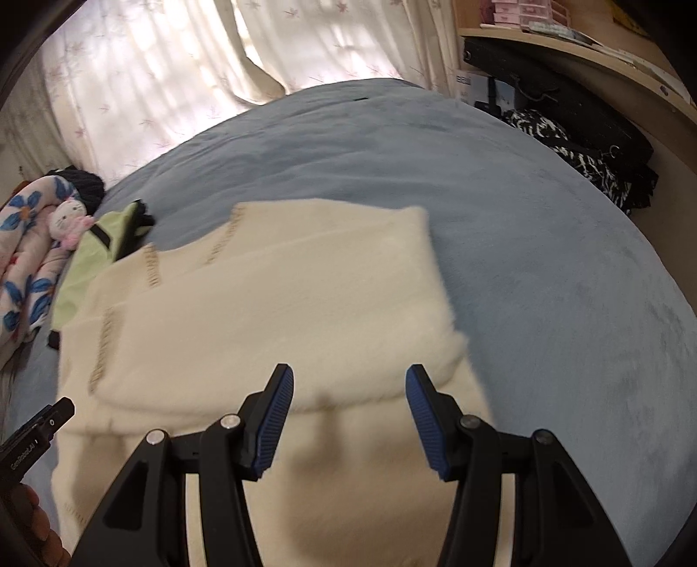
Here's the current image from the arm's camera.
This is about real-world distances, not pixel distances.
Prompt: The spot at pixel column 416, row 271 and the spot at pixel column 376, row 343: distance? Tell me briefly.
Response: Close to 2.8 in.

Prompt: 4 in — is the spot at pixel column 376, row 343 closer than that to the camera?
Response: nope

Prompt: Depth check: is the spot at pixel column 358, row 417 in front of the spot at pixel column 481, row 452 from the camera's point of view?
Response: nope

